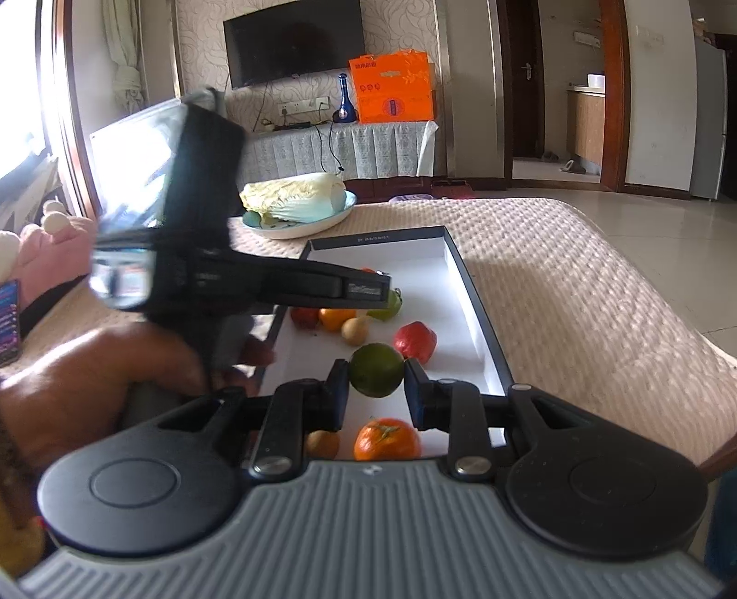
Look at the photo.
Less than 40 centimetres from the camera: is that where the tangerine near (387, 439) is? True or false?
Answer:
True
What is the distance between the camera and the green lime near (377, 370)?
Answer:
12.2 centimetres
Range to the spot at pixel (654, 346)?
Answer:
23.9 centimetres
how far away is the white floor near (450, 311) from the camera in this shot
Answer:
33.0 centimetres
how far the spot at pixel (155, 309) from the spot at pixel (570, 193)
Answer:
261.5 centimetres
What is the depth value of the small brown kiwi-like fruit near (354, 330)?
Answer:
29.4 centimetres
